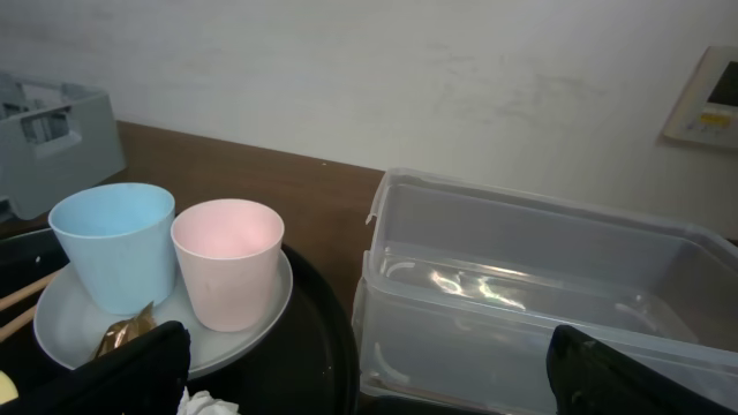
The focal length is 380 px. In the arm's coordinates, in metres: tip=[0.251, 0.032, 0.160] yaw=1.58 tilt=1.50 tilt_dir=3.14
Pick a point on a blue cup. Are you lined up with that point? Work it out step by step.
Blue cup: pixel (111, 220)
Spot straight below the gripper: below the picture
Error right in the picture ~ -0.188 m
Error up in the picture ~ 0.184 m
Picture right, in the arm's axes = (cos(yaw), sin(yaw)) = (cos(1.58), sin(1.58)) = (-0.009, 1.000)
Picture up, in the arm's axes = (-sin(yaw), cos(yaw)) = (-1.000, -0.009)
Move = error right * picture right + error up * picture up = -0.188 * (-0.009, 1.000) + 0.184 * (-1.000, -0.009) = (-0.182, -0.190) m
New position = tip + move = (0.251, 0.032) + (-0.182, -0.190) = (0.069, -0.158) m
Length of the move = sqrt((-0.182)**2 + (-0.190)**2) = 0.263 m
Lined up (within 0.02 m)? 0.263 >= 0.02, so no
